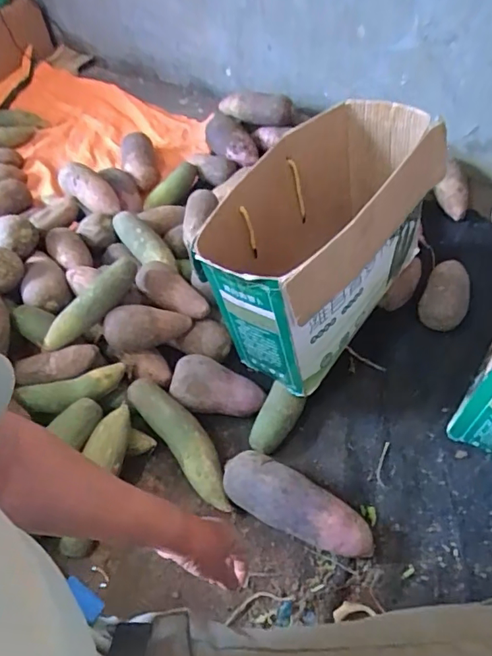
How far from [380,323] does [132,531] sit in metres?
0.562

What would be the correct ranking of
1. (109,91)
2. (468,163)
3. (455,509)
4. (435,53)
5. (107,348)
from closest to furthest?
(455,509), (107,348), (435,53), (468,163), (109,91)

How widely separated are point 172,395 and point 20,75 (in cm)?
94.1

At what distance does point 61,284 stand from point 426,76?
759 mm

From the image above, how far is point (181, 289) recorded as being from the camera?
0.843m

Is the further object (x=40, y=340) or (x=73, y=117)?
(x=73, y=117)

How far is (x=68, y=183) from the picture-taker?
0.973 meters

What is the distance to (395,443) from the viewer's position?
0.778 meters

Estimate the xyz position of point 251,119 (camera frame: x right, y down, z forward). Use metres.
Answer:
(0.012, -0.448, 1.093)

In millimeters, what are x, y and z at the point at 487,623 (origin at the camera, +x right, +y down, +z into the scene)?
(152, 187, 321)

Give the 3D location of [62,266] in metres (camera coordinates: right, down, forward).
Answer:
(-0.322, -0.107, 0.894)

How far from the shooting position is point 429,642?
31.7 cm

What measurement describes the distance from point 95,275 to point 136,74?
2.253 ft

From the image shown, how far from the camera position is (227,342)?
0.856 meters

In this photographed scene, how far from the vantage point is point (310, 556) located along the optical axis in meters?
0.699

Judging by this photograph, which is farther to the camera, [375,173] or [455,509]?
[375,173]

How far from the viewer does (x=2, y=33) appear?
117.9cm

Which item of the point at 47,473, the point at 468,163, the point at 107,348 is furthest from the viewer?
the point at 468,163

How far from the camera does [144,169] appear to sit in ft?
3.533

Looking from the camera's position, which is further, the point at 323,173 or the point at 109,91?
the point at 109,91

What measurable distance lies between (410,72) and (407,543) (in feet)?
2.649

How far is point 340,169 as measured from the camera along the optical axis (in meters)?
0.832

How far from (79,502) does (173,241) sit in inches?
24.76
